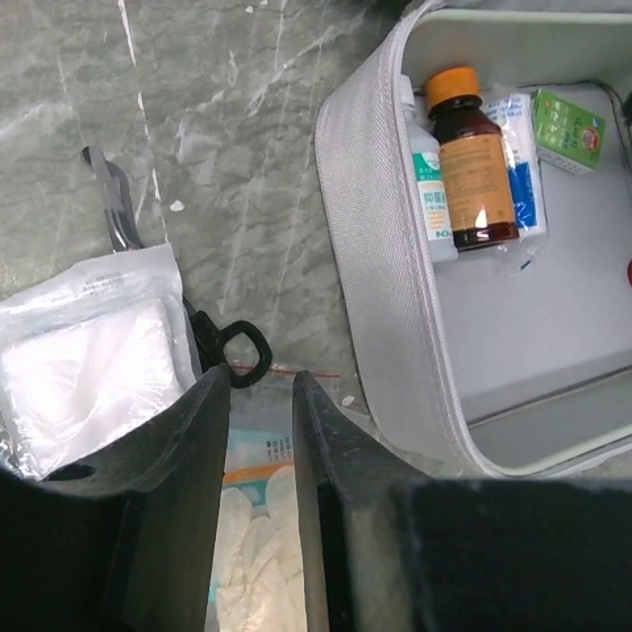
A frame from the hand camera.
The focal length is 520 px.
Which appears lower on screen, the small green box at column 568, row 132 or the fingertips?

The fingertips

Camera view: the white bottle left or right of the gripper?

Right

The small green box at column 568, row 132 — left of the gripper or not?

No

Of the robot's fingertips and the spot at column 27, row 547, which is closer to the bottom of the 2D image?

The spot at column 27, row 547

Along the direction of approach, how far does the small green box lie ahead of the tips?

22.2 cm

